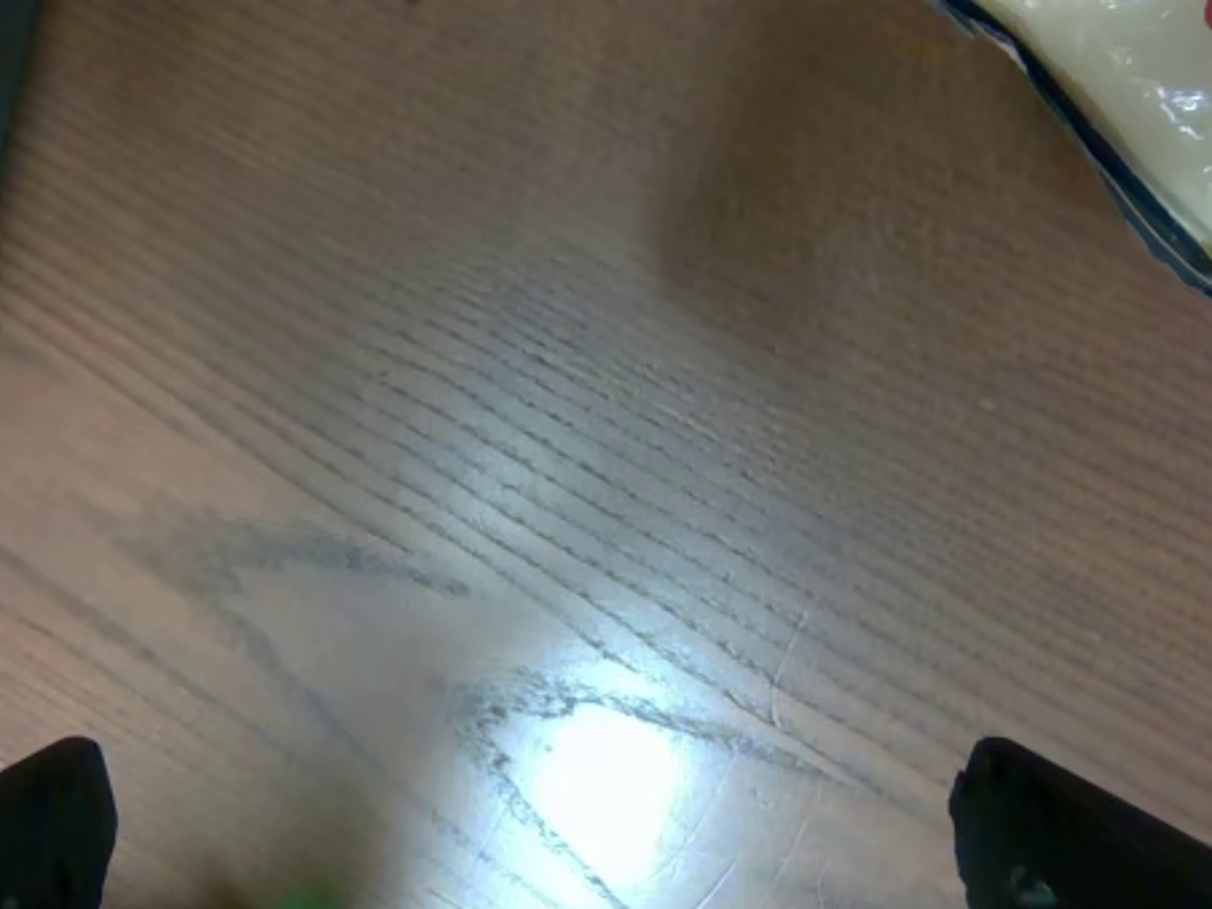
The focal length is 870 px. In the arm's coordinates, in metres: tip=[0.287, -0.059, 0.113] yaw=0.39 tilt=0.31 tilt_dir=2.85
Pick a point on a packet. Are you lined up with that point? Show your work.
Packet: at (1210, 92)
Spot straight below the gripper: (643, 492)
Offset right in the image ~ 0.087 m
Offset up in the image ~ 0.082 m
Image right, in the arm's axes = (cos(yaw), sin(yaw)) = (cos(0.39), sin(0.39)) = (0.925, 0.380)
Image up, in the arm's axes = (-sin(yaw), cos(yaw)) = (-0.380, 0.925)
Move = offset right * image right + offset up * image up = 0.087 * (0.925, 0.380) + 0.082 * (-0.380, 0.925) = (0.049, 0.109) m
Goal = tip + move = (0.287, -0.059) + (0.049, 0.109) = (0.336, 0.050) m
Length of the move = sqrt(0.049**2 + 0.109**2) = 0.120 m
Lined up (within 0.02 m)? 0.120 >= 0.02, so no
